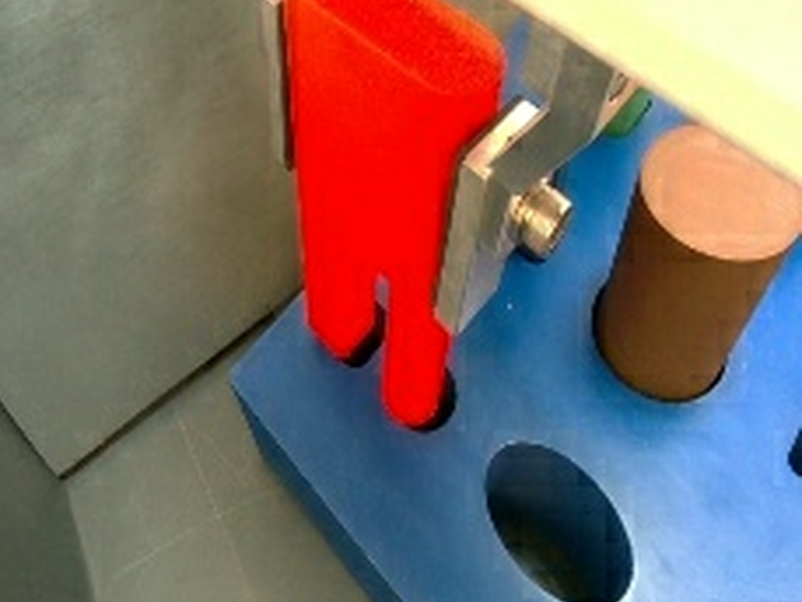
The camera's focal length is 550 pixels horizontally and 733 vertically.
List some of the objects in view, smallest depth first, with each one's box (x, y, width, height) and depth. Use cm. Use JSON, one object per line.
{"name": "brown cylinder", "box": [595, 126, 207, 276], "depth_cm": 14.3}
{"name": "green block", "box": [602, 88, 49, 48], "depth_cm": 22.8}

